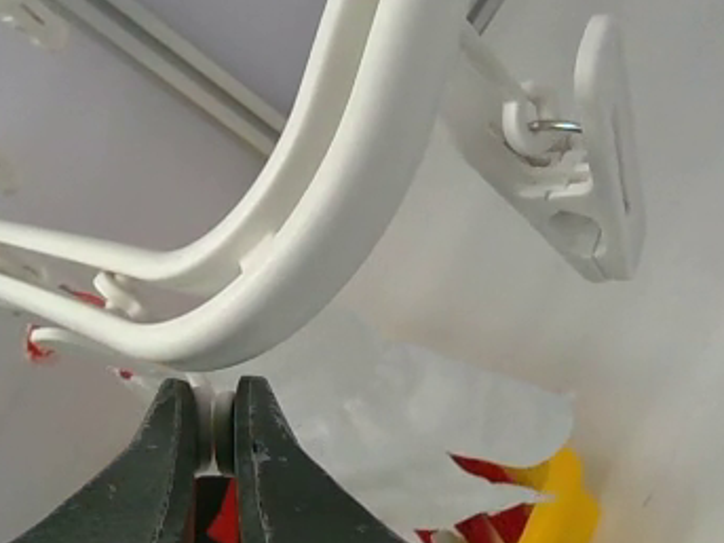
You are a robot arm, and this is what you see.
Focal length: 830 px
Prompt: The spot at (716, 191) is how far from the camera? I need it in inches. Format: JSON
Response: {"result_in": 20.6}

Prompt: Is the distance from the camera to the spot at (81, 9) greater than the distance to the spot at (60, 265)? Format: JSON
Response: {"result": true}

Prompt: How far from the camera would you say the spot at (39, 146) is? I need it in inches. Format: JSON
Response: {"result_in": 24.5}

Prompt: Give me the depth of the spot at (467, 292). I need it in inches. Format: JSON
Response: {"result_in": 24.1}

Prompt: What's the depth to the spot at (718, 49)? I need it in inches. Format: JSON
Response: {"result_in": 22.7}

